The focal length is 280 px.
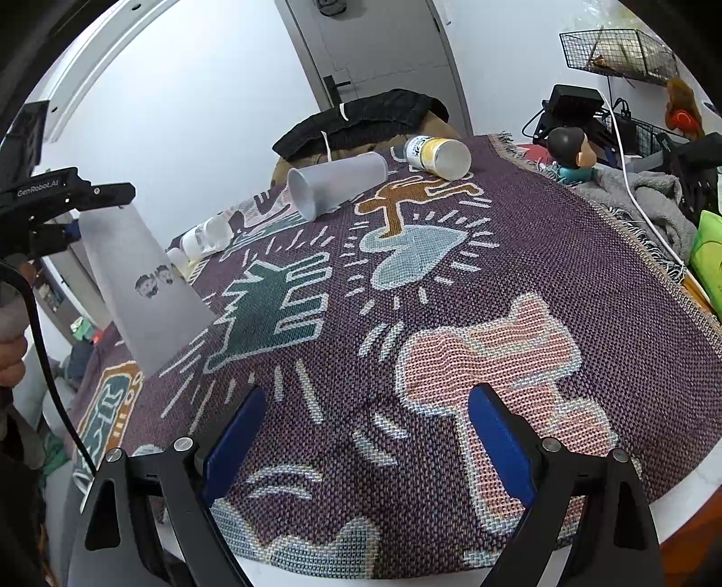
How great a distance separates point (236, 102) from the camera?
49.68 inches

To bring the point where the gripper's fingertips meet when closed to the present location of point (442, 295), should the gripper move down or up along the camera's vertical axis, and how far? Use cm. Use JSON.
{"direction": "up", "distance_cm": 4.8}

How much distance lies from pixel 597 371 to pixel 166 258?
30.7cm

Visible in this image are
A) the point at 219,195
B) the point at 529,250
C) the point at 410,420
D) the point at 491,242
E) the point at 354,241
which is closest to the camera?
the point at 410,420

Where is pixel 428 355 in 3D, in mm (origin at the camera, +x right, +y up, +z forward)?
(39, -28, 168)

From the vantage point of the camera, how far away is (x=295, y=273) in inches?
11.70

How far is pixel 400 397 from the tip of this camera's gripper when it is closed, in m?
0.035

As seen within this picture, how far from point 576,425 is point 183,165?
2.281 m

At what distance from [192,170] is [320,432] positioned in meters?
2.135

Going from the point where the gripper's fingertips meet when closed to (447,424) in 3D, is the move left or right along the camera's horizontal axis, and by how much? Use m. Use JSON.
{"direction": "right", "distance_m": 0.042}

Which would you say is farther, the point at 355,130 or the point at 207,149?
the point at 207,149

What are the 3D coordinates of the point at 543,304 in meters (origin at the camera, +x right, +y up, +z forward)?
(0.121, 0.004, 0.160)

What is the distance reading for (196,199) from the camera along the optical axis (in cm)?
169.1

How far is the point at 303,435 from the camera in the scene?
15.6cm

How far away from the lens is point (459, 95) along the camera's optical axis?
128.0 cm

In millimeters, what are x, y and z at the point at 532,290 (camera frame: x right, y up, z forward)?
(119, 14, 172)

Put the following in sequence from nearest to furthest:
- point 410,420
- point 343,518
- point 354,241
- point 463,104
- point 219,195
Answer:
1. point 343,518
2. point 410,420
3. point 354,241
4. point 463,104
5. point 219,195

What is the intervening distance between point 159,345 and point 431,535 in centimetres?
20.1

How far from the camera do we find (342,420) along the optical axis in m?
0.155

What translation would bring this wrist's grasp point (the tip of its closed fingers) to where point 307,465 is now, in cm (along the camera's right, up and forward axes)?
(-3.4, -5.2, 1.0)

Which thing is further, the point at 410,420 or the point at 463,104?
the point at 463,104

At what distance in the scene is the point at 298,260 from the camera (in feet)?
1.050

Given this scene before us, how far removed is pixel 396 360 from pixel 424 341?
0.021 meters

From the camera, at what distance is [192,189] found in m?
1.635

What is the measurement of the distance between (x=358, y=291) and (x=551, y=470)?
20.2 centimetres

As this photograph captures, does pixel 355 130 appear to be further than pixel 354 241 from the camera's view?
Yes

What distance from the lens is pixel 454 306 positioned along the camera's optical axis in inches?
7.45
